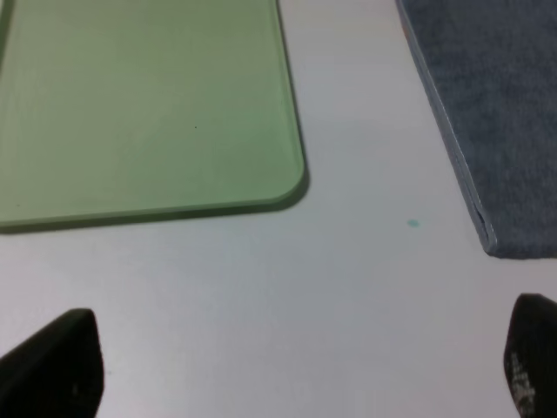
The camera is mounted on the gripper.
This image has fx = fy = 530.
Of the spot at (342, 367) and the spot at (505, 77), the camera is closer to the spot at (342, 367).
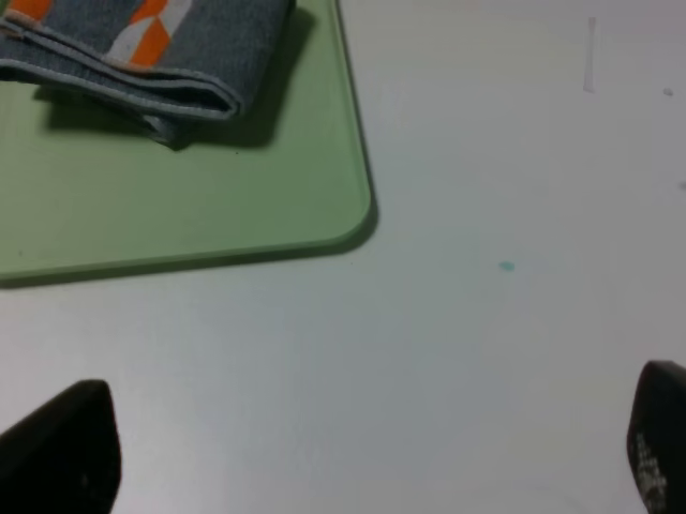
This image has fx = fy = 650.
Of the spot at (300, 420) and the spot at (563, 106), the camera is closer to the spot at (300, 420).
